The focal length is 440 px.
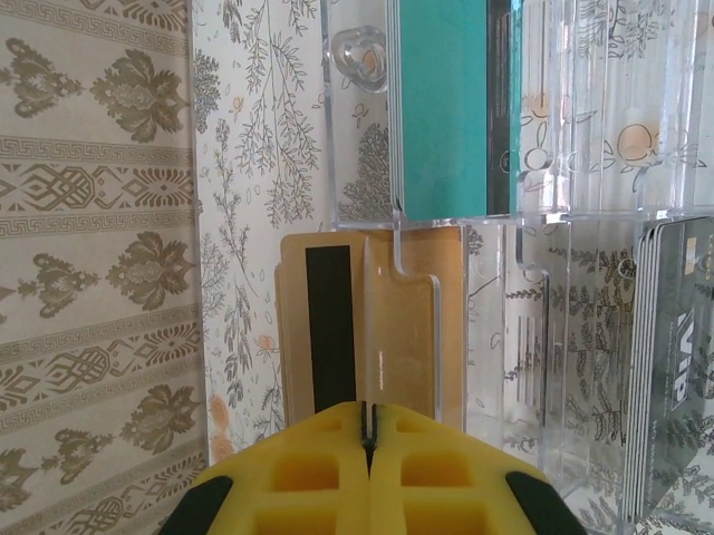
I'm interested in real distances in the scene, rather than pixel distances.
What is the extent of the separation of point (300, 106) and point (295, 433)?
0.23m

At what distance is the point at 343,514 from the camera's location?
55 millimetres

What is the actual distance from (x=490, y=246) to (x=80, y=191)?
29.8 cm

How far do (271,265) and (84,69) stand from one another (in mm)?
197

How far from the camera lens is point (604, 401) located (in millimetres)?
177

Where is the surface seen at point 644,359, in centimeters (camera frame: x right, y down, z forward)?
(8.1, 2.6, 12.3)

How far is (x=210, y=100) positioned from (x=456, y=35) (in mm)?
253

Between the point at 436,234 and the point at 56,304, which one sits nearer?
the point at 436,234

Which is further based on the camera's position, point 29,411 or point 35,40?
point 29,411

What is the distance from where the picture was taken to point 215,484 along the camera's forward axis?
0.06 meters

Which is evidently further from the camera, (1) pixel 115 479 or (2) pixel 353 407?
(1) pixel 115 479

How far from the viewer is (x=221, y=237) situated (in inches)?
13.31

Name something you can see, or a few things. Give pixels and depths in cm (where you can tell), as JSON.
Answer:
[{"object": "clear tray", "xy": [536, 256]}, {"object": "teal credit card", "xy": [445, 106], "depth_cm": 12.0}]

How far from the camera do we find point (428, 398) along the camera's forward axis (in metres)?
0.13

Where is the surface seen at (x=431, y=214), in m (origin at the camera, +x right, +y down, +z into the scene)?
(0.020, -0.015, 0.121)

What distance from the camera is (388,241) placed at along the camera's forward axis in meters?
0.12

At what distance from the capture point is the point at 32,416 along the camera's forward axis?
323 mm

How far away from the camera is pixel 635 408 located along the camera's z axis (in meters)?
0.12
